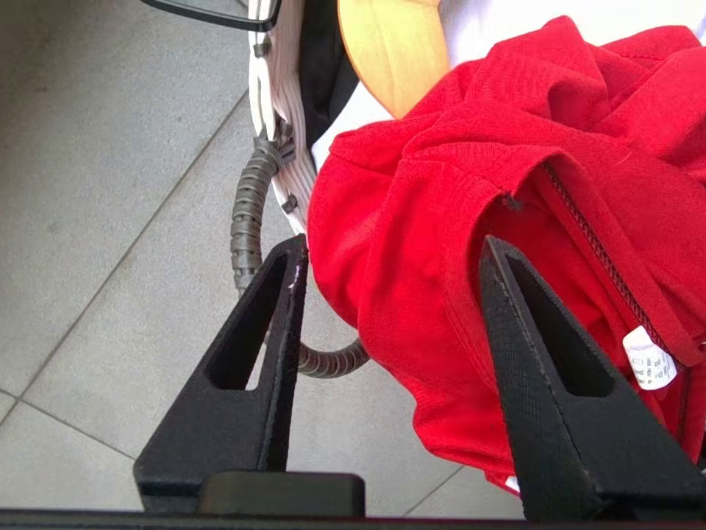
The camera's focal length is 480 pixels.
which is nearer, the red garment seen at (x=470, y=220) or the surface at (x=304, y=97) the red garment seen at (x=470, y=220)
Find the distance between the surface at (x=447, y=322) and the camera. about 18.2 cm
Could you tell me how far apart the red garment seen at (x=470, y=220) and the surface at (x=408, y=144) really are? about 3.9 cm
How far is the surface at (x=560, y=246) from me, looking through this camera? about 17.1 cm
